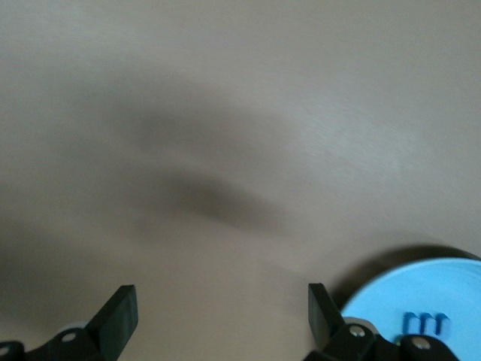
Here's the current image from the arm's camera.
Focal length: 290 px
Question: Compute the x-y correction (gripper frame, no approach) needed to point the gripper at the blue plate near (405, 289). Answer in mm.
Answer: right by 158 millimeters, down by 47 millimeters

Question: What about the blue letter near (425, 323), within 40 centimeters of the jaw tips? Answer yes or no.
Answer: yes

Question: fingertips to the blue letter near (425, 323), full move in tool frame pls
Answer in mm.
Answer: right by 176 millimeters, down by 78 millimeters, forward by 83 millimeters

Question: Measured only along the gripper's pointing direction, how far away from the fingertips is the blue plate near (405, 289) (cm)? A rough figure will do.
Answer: approx. 9 centimeters

